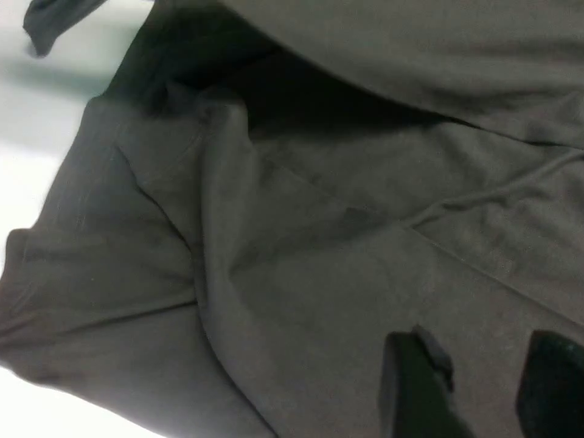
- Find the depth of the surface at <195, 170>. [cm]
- Approximately 45.5 cm.
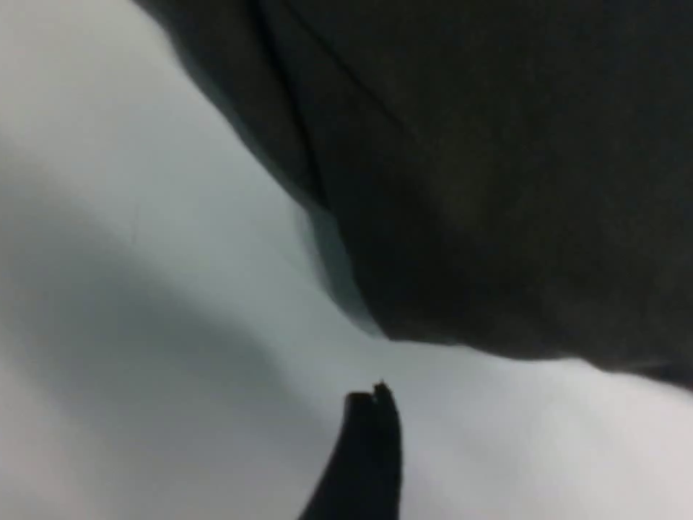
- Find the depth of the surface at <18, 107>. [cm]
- Approximately 15.3 cm.
